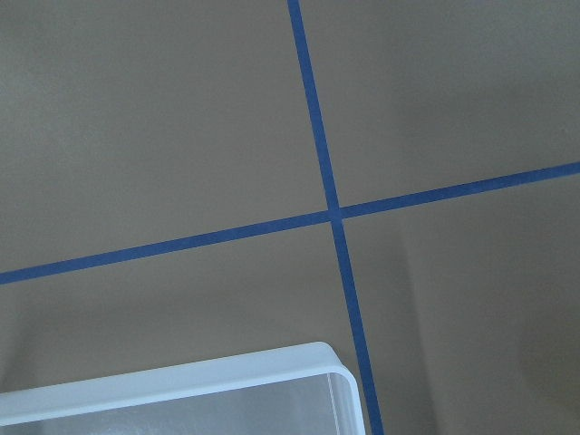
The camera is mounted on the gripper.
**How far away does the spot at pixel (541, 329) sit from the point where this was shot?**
35.1 cm, roughly.

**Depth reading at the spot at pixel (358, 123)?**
It's roughly 36.3 cm from the lens.

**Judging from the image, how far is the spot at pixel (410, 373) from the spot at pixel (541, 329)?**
The distance is about 11.6 cm.

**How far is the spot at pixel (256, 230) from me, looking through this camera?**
36.2 cm.

